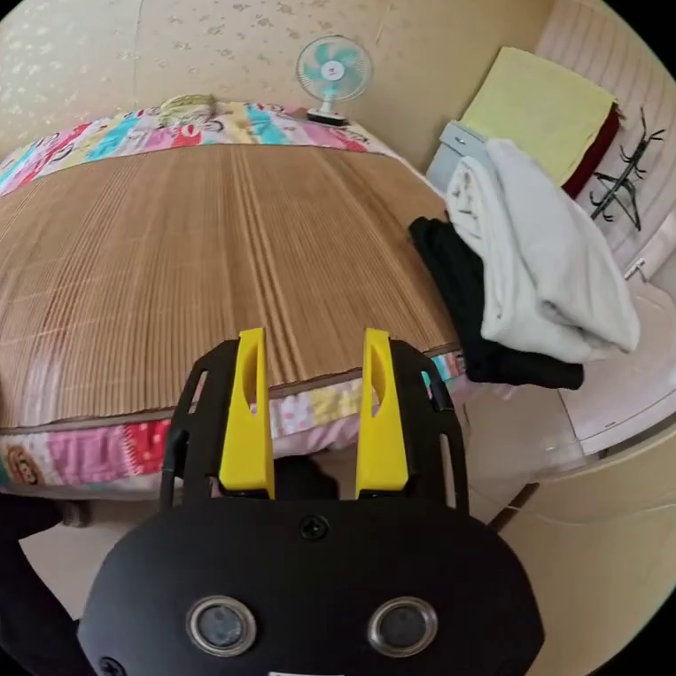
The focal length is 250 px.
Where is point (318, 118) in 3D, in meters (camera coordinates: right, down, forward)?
(-0.075, -1.185, 1.031)

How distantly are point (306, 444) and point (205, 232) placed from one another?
1.345ft

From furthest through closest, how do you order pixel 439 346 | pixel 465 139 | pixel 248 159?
1. pixel 465 139
2. pixel 248 159
3. pixel 439 346

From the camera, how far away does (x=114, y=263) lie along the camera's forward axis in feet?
1.016

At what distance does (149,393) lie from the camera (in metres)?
0.240

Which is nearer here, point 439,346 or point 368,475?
point 368,475

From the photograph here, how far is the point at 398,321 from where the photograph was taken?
1.372ft

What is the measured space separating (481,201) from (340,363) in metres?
0.380

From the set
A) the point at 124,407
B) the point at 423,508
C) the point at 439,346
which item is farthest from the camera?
the point at 439,346

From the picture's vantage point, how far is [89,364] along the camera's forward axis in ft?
0.729

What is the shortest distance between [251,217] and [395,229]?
34.4 centimetres

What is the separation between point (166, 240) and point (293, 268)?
249 mm

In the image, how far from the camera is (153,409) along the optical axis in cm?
23.3

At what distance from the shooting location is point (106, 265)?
0.303 m

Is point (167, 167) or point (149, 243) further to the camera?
point (167, 167)

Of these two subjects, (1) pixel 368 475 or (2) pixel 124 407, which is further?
(2) pixel 124 407

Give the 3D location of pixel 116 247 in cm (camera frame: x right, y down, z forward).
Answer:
(-40.8, -17.0, 32.7)

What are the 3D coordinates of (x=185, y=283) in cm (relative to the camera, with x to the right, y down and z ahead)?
(-23.6, -8.6, 33.5)

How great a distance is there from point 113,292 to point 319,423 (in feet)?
1.215

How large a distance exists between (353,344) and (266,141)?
874 millimetres

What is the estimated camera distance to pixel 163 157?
0.531 metres

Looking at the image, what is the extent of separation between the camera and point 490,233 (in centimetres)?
35.4

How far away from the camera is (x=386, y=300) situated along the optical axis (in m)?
0.435
